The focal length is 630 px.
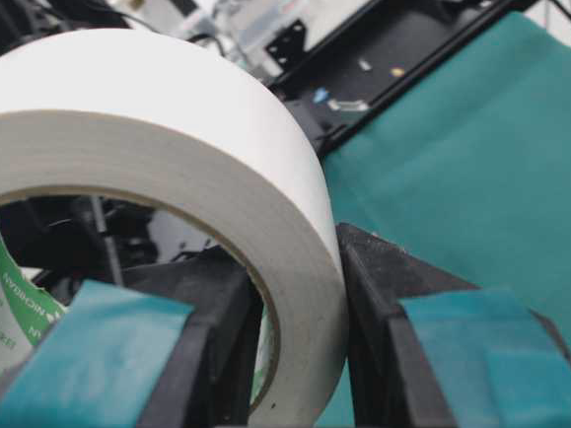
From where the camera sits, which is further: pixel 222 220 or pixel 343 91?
pixel 343 91

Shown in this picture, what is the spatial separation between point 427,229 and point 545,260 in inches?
4.27

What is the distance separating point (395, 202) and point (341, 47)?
0.312 metres

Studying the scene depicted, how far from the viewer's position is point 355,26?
80.8cm

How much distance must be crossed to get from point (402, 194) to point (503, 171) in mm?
92

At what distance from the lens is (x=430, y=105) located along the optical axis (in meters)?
0.629

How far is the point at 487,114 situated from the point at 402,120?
0.090m

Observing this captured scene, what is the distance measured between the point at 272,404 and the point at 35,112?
0.248 ft

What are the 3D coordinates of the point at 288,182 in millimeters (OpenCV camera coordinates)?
(1, -6, 110)

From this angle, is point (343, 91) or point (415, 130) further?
point (343, 91)

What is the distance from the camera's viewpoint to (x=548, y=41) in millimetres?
586

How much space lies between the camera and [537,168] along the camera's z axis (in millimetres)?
514

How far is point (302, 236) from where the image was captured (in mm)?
110

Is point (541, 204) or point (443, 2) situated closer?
point (541, 204)

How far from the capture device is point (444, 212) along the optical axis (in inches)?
21.35

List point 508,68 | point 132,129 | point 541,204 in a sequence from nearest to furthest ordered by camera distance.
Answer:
point 132,129 → point 541,204 → point 508,68

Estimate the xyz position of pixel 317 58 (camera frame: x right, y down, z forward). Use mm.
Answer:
(41, -204, 822)

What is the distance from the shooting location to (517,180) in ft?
1.700

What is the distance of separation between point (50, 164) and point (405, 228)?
480 millimetres

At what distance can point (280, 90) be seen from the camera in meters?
0.826

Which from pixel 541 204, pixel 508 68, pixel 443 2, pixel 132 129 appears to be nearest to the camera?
pixel 132 129

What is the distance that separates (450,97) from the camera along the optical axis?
61.9 centimetres

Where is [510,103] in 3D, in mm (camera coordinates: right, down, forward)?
(205, -101, 573)
